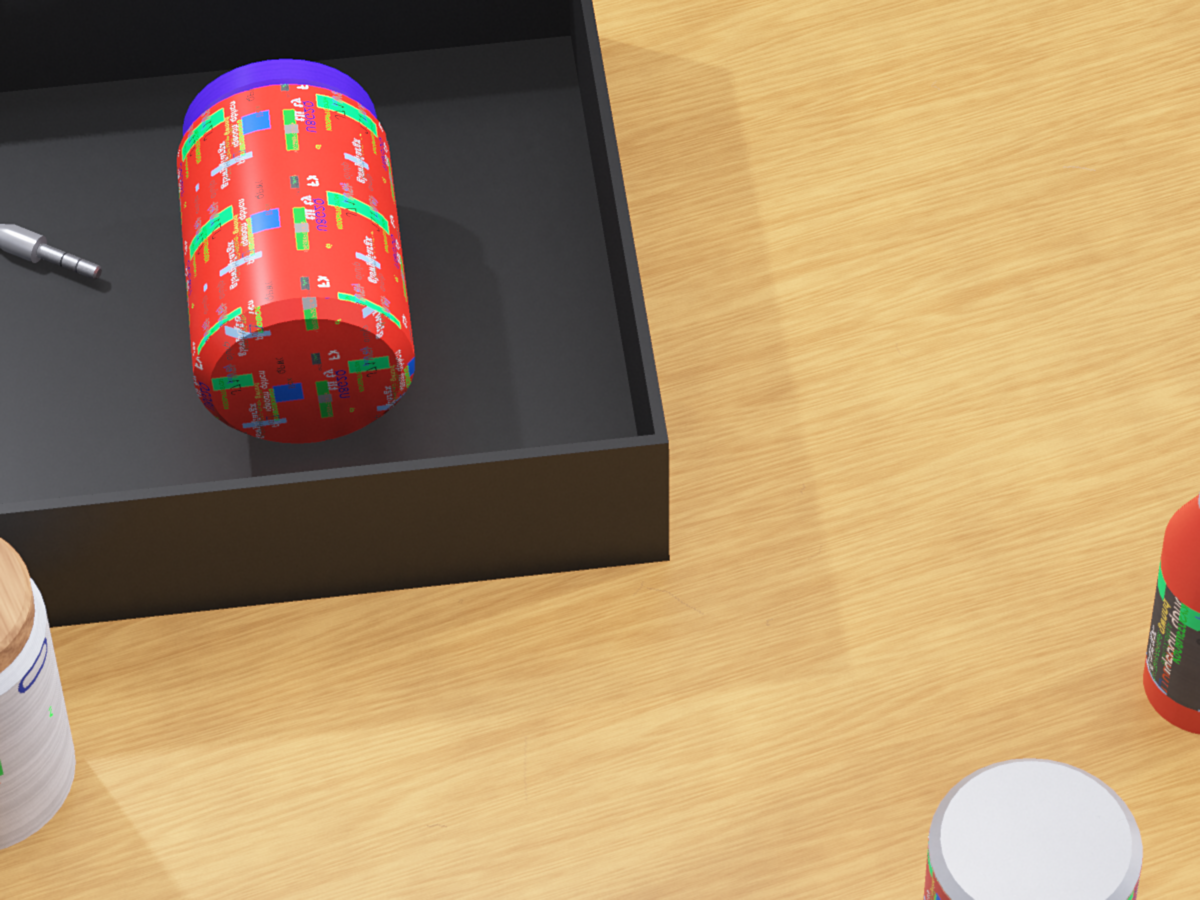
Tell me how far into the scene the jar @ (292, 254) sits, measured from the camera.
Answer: roughly 1.59 m
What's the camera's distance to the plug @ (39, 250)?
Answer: roughly 1.70 m
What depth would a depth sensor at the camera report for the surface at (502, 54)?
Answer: roughly 1.78 m
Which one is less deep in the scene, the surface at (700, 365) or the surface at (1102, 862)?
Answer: the surface at (1102, 862)
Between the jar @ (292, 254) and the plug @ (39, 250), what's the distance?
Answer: roughly 0.16 m
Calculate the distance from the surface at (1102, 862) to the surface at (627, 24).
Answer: roughly 0.55 m
